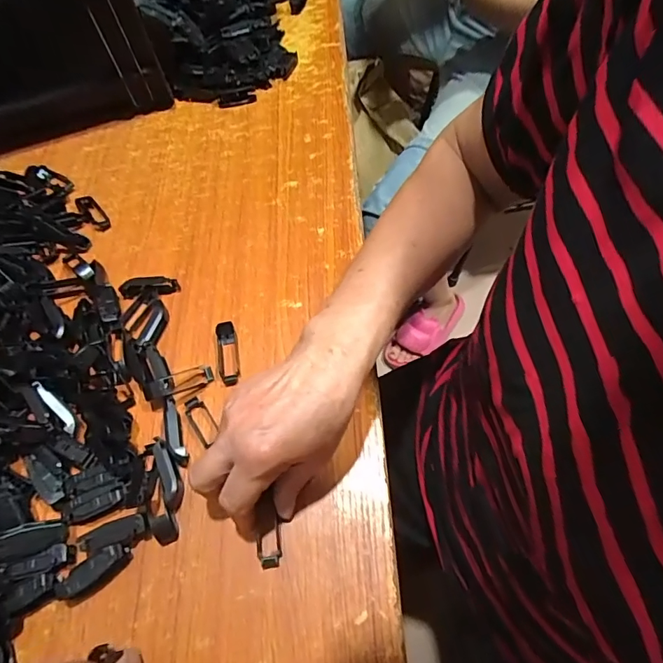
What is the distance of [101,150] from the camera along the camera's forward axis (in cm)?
56.0

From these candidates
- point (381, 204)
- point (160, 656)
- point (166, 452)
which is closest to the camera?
point (160, 656)

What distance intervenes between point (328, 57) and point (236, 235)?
30.3 centimetres

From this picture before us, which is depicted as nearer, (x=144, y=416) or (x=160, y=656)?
(x=160, y=656)

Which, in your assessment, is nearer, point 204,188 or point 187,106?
point 204,188

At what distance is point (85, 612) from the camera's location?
31.7 centimetres

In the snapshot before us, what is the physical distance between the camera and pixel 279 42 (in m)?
0.625

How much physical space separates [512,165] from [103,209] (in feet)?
1.401

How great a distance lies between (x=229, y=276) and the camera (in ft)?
1.484

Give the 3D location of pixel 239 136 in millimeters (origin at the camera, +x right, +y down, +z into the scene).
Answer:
(-109, -232, 552)

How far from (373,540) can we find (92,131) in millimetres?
569

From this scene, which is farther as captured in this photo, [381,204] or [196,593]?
[381,204]

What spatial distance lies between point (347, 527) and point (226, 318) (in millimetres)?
214

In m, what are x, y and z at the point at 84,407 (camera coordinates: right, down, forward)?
(-0.207, 0.064, 0.385)

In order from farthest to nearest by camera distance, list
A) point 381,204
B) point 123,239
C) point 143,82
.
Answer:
point 381,204 → point 143,82 → point 123,239

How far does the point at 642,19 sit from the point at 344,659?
36.9 centimetres

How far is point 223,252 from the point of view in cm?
46.7

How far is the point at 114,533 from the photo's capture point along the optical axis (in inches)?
12.95

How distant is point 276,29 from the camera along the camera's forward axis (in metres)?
0.634

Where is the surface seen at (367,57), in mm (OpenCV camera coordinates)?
(73, -555, 947)

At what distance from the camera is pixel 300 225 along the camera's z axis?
1.563 ft

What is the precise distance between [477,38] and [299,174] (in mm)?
473

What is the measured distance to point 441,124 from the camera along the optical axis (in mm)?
741
